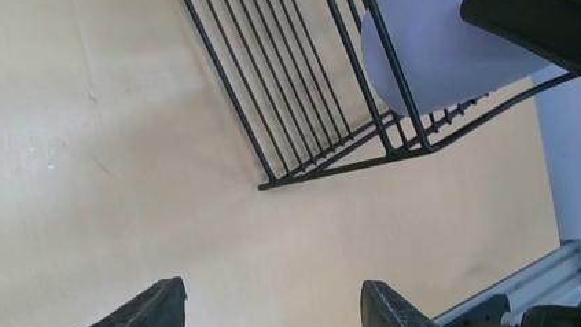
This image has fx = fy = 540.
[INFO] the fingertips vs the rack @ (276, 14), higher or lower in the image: lower
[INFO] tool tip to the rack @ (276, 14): 36.7 centimeters
